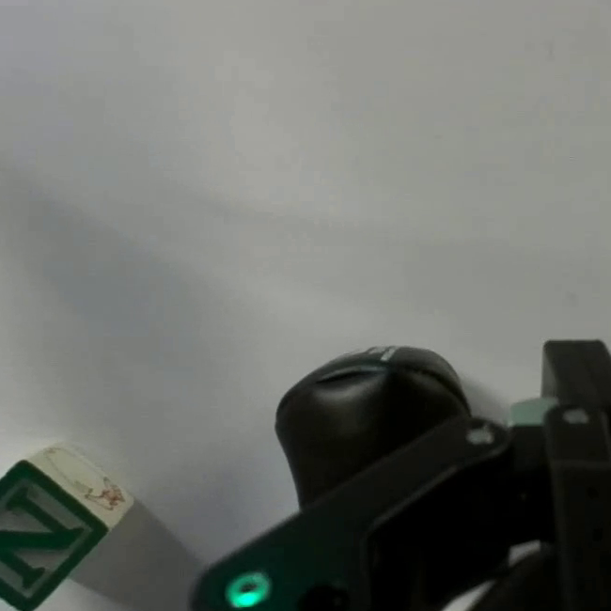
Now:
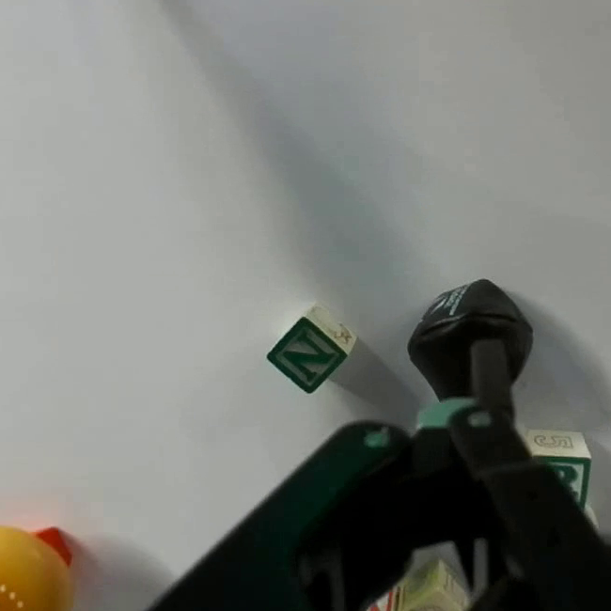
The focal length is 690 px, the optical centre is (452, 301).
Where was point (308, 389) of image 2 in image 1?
[25, 605]
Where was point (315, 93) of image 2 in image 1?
[80, 100]
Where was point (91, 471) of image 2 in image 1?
out of view
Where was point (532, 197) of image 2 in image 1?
[423, 267]
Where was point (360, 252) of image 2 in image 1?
[147, 353]
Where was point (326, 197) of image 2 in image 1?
[91, 264]
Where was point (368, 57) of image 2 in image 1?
[172, 55]
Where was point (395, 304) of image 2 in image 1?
[206, 439]
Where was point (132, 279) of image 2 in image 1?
out of view
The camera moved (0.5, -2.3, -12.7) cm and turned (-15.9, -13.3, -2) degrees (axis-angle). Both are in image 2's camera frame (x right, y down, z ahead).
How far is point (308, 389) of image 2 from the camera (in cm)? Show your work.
In image 1: (25, 605)
Lens distortion: small
With the camera's turn undone = (25, 605) rotated by (15.9, 13.3, 2) degrees = (238, 368)
Disparity in x = 238 - 308 = -70 px
Pixels from centre = 238 - 452 = -214 px
Depth = (focal length × move right - pixels from centre × move ahead) / disparity = (690 × 0.5 - (-214) × (-12.7)) / (-70) = (345 - 2717.8) / (-70) = -2372.8 / (-70) = 33.9 cm
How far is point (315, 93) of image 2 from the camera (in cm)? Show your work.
In image 1: (80, 100)
Lens distortion: small
With the camera's turn undone = (80, 100) rotated by (15.9, 13.3, 2) degrees = (245, -112)
Disparity in y = -112 - 93 = -205 px
Pixels from centre = -112 - 301 = -413 px
Depth = (focal length × move down - pixels from centre × move ahead) / disparity = (690 × (-2.3) - (-413) × (-12.7)) / (-205) = (-1587 - 5245.1) / (-205) = -6832.1 / (-205) = 33.3 cm
